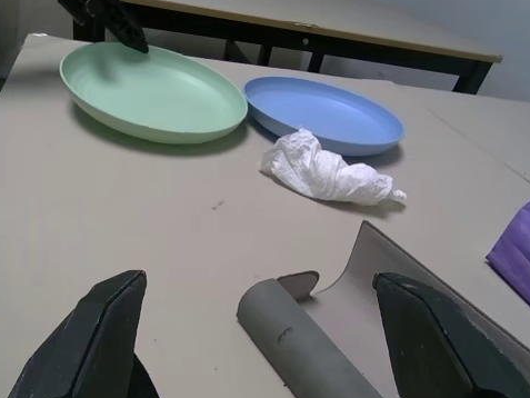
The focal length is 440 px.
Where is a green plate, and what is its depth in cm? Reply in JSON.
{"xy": [161, 97], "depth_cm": 48.7}
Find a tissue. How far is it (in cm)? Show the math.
Pixel: (317, 172)
Endpoints: (274, 145), (379, 203)
Apparent size = sqrt((379 - 274)^2 + (203 - 145)^2) = 120 px
Real size ≈ 10.1 cm
Distance = focal length * real size / apparent size = 440 * 10.1 / 120 = 37.0 cm
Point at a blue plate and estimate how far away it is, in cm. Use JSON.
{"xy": [351, 127], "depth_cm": 51.8}
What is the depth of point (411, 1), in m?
1.887
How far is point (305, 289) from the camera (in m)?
0.261
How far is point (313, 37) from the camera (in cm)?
108.7
